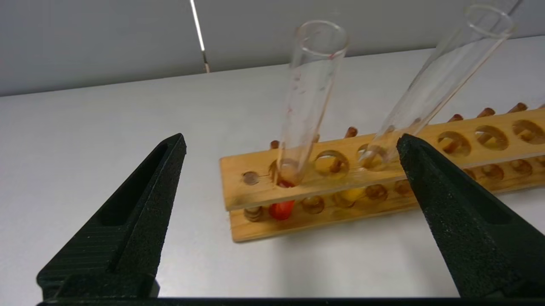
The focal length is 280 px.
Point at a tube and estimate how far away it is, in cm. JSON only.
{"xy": [464, 49], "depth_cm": 10.1}
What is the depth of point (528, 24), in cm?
38.5
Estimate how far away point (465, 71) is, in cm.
10.8
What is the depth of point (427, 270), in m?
0.226
